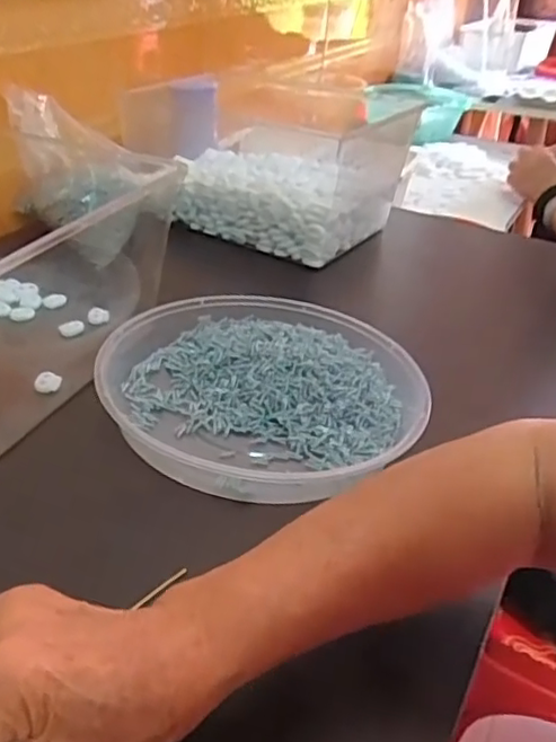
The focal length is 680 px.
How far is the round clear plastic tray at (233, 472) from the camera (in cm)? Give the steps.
Endpoints: (97, 394), (431, 394)
Real size ~ 24.8 cm
Apparent size = 431 - 97 = 334 px
Distance from the camera = focal length * real size / apparent size = 680 * 24.8 / 334 = 50.5 cm
